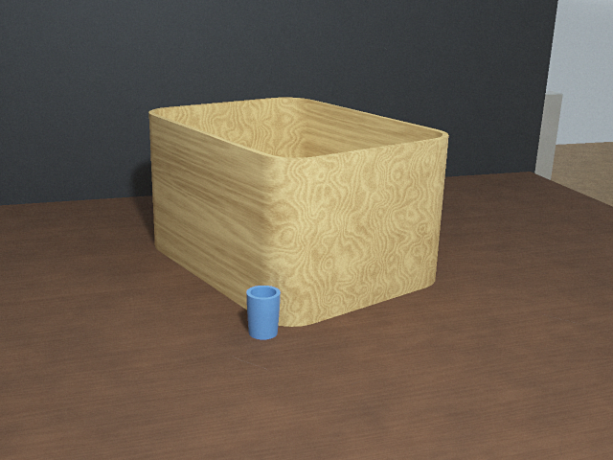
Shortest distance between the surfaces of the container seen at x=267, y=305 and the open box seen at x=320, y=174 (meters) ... 0.006
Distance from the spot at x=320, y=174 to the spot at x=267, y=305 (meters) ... 0.154
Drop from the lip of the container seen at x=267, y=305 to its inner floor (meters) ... 0.047
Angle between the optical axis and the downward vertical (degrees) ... 71
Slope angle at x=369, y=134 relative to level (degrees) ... 90
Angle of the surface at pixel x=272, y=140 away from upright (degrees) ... 0
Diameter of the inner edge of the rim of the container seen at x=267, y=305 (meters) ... 0.029
